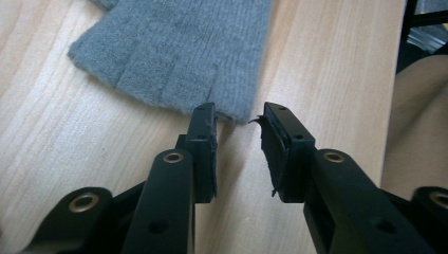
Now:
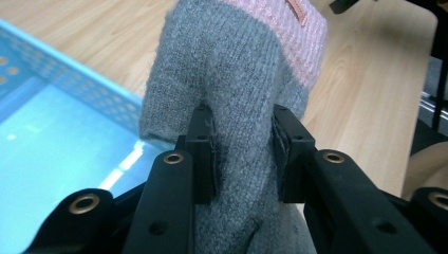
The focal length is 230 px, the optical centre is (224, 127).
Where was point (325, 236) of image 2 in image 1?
on the gripper
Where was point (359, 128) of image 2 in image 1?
[310, 47]
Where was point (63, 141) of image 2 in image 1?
out of view
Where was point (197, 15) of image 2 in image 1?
out of view
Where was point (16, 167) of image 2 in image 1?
out of view
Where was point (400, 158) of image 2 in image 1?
[382, 93]
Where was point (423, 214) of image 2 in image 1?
on the gripper
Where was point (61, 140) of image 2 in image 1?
out of view
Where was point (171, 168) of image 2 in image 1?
on the gripper
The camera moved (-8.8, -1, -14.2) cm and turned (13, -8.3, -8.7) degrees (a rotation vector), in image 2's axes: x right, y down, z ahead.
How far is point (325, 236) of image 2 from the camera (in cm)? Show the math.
Same point in image 1: it moves with the camera, so can't triangulate
Estimated depth ≈ 6.5 cm
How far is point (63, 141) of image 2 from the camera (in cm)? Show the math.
Same point in image 1: out of view, so can't triangulate
Estimated depth ≈ 24.8 cm
